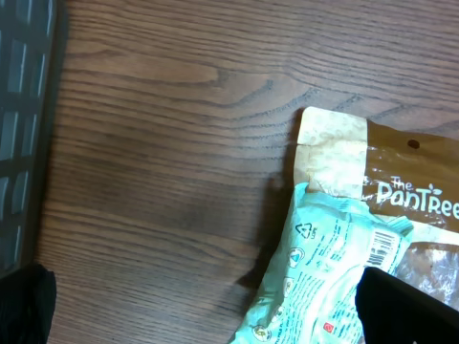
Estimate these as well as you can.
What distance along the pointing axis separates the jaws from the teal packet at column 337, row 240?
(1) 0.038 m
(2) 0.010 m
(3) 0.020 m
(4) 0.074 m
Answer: (4) 0.074 m
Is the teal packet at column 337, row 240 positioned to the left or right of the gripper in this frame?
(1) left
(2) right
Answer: (2) right
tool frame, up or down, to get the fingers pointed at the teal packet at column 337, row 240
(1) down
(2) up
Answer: (1) down
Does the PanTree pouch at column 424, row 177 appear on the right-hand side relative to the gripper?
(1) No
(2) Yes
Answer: (2) Yes
